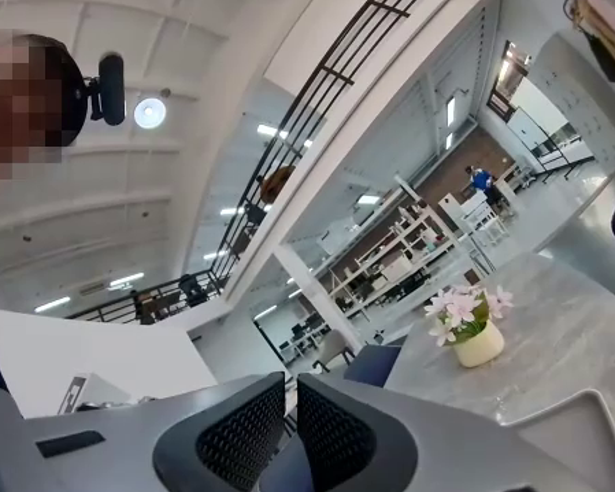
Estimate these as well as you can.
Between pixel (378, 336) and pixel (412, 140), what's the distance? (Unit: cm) roughly 413.6 centimeters
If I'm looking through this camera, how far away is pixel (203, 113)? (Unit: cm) roughly 396.2 centimeters
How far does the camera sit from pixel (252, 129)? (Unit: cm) roughly 502.6 centimeters
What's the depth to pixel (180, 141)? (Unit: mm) roughly 4515 millimeters
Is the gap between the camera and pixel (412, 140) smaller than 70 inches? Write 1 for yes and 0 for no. 0
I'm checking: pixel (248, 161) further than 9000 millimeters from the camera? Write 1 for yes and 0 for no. 0
